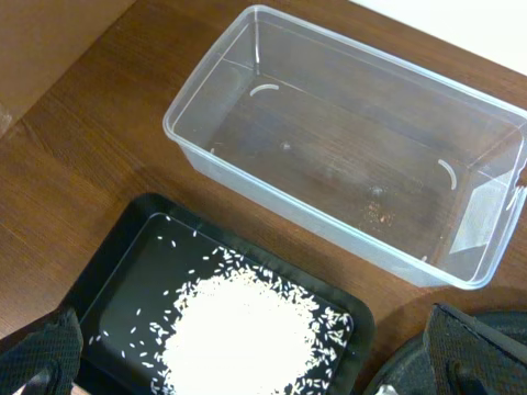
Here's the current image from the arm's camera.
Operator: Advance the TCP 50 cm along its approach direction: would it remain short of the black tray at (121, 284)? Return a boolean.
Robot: False
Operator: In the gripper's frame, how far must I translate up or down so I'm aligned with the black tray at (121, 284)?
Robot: Down: 18 cm
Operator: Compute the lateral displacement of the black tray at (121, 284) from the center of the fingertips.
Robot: Left: 14 cm
